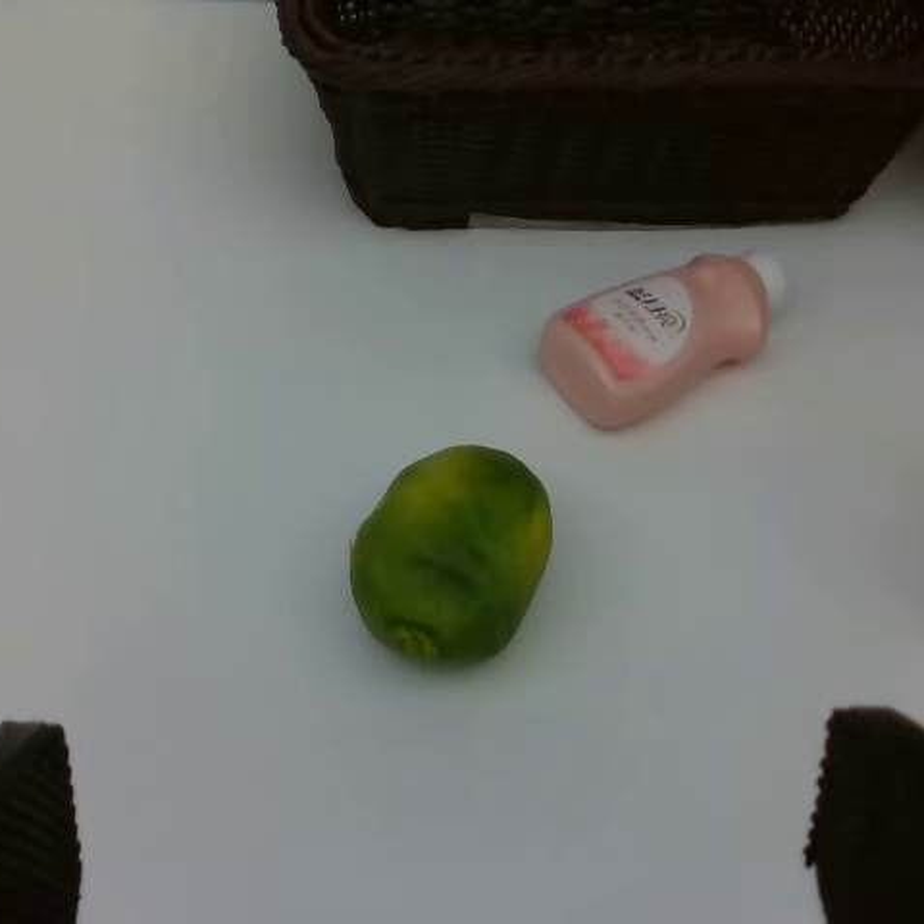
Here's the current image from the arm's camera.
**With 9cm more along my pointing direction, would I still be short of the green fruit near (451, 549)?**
Yes.

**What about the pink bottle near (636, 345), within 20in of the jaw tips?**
Yes.

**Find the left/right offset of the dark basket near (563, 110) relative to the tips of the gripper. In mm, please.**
The left/right gap between the gripper fingers and the dark basket near (563, 110) measures 56mm right.

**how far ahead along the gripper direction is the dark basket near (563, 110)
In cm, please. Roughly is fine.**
Depth-wise, along the approach, the dark basket near (563, 110) lies in front of the fingers by 36cm.

